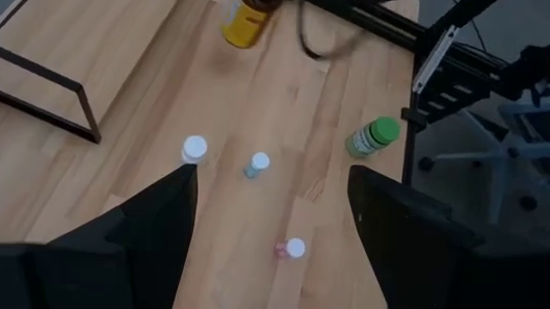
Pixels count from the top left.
**Find the left/right offset of the white cap at [295, 248] relative to the tips of the gripper. Give it in m. Positive means right.**
0.055

**The white bottle at [259, 163] within 0.2 m of the fingers' ends? (Y/N)**
N

**What vertical jog, in the gripper frame, puts the fingertips in line with the white cap at [295, 248]? Give it in m. Count down as positive.**
0.268

